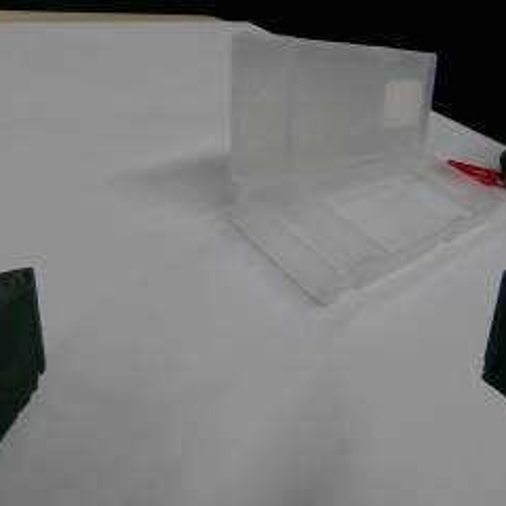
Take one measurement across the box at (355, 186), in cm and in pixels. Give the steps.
Actual span ≈ 13.7 cm
Opposite edges: (286, 37), (394, 268)
Apparent span = sqrt((394 - 286)^2 + (268 - 37)^2) = 255 px
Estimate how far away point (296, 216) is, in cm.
27.8
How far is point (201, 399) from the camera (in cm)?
16.1
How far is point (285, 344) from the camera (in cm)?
19.3
